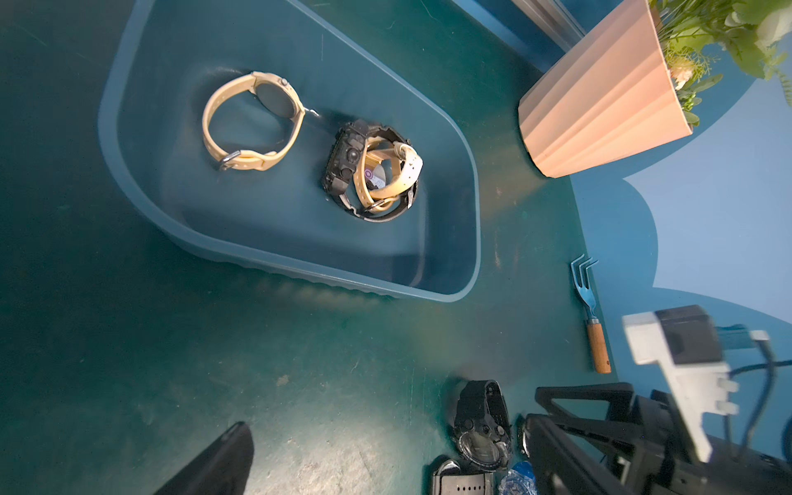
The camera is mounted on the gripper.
Operator: How far ahead of the fingertips is the blue-grey storage box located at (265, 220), measured along the gripper's pointing direction?
Robot: Around 12.9 cm to go.
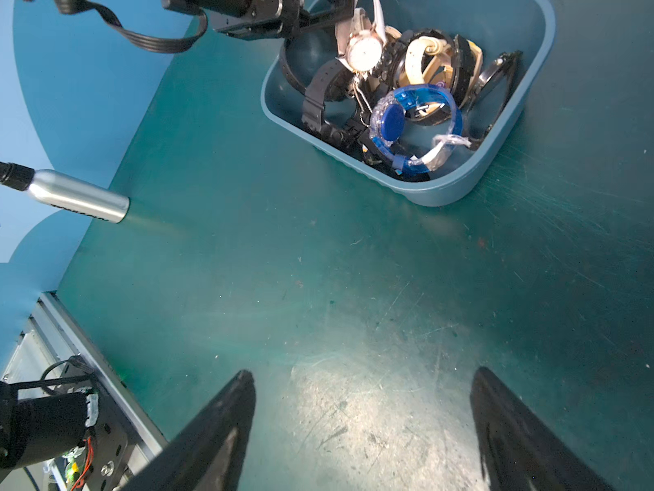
Operator: How far ahead of the fingertips is the blue-grey storage box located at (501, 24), measured along the gripper's pointing direction?
Robot: Around 21.0 cm to go.
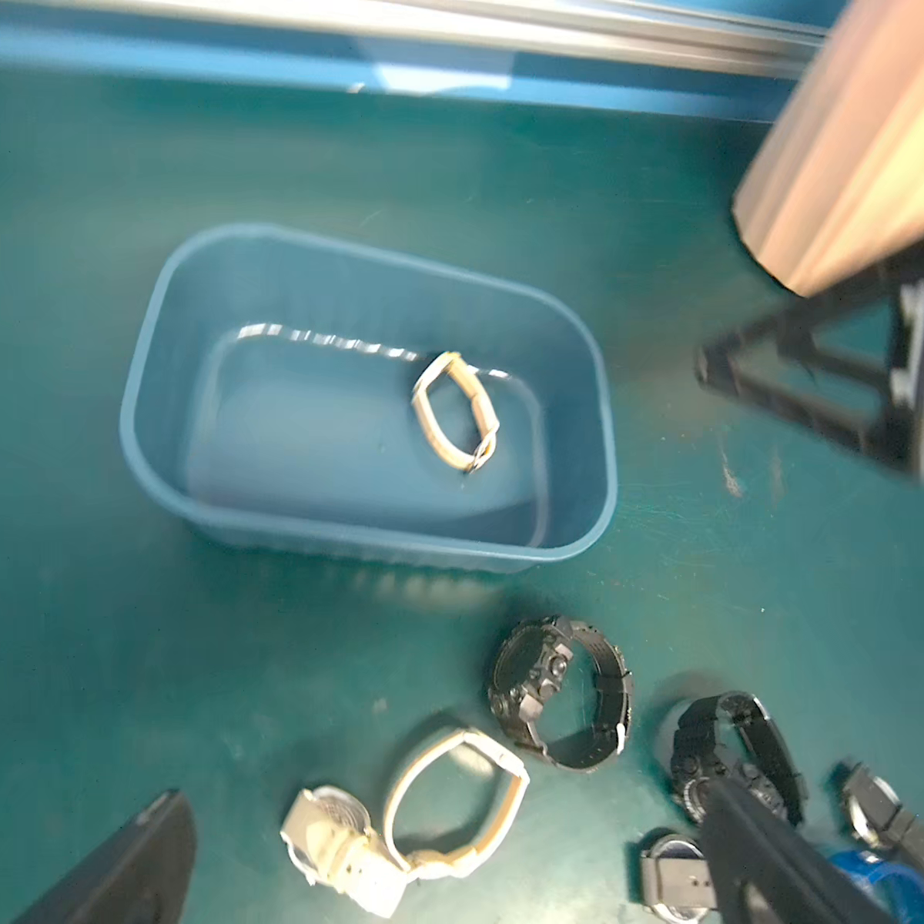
Operator: How far ahead of the fingertips is the blue-grey storage box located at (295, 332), measured along the gripper's pointing direction?
Robot: Around 26.5 cm to go.
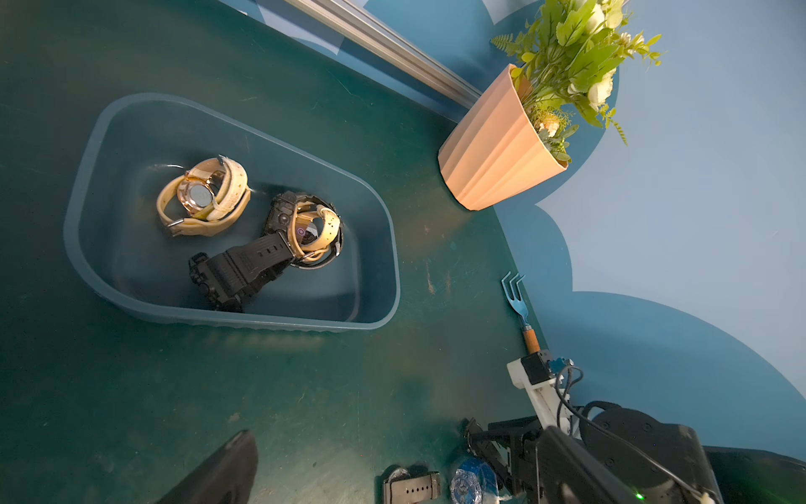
Operator: How far ahead of the fingertips is the blue-grey storage box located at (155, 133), measured along the gripper's pointing direction?
Robot: Around 17.9 cm to go.
